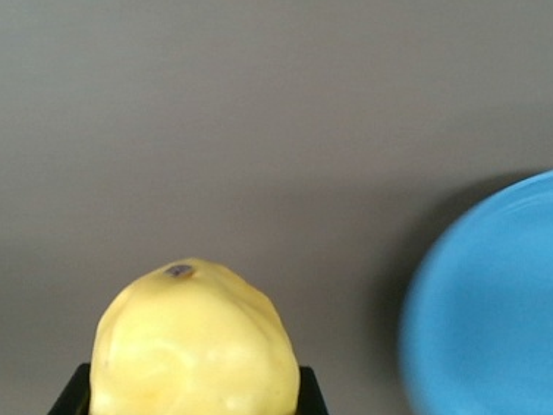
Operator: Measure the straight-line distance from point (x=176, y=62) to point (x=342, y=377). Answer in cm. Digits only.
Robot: 22.2
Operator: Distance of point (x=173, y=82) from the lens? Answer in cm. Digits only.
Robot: 33.4
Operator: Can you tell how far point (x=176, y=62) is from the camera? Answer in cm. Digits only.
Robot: 33.2
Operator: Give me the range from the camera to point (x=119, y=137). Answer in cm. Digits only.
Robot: 34.0
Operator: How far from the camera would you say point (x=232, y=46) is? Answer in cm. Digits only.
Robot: 33.1
